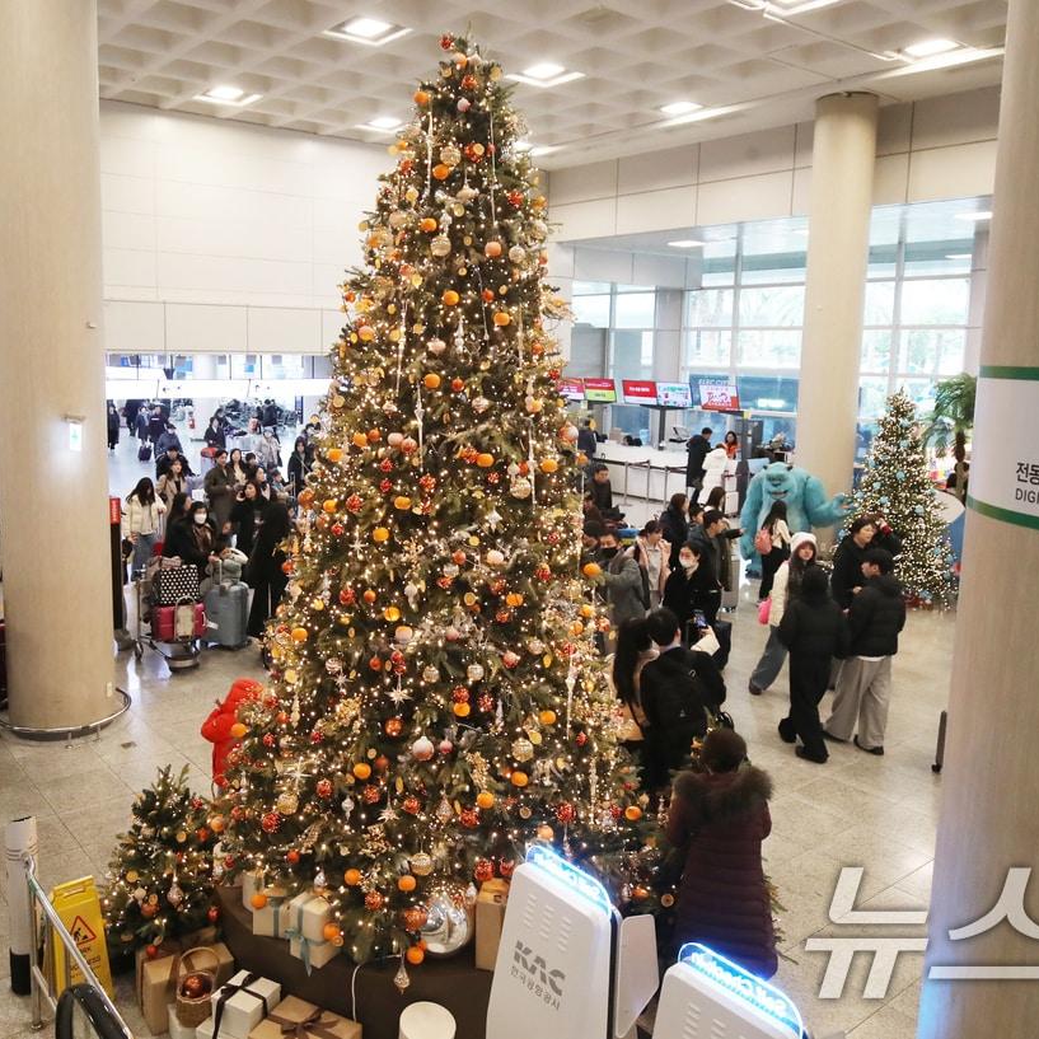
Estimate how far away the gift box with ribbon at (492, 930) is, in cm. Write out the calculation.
Edge pixels: (496, 878), (479, 969)
Real span ≈ 38.5 cm
Apparent span = √((496 - 479)² + (969 - 878)²) = 93 px
Focal length ≈ 1010 px
Depth = focal length × real span / apparent span = 1010 × 38.5 / 93 = 418.1 cm
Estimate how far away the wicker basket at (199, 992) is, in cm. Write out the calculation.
Edge pixels: (215, 945), (177, 1023)
Real span ≈ 37.3 cm
Apparent span = √((215 - 177)² + (1023 - 945)²) = 87 px
Depth = focal length × real span / apparent span = 1010 × 37.3 / 87 = 433.0 cm
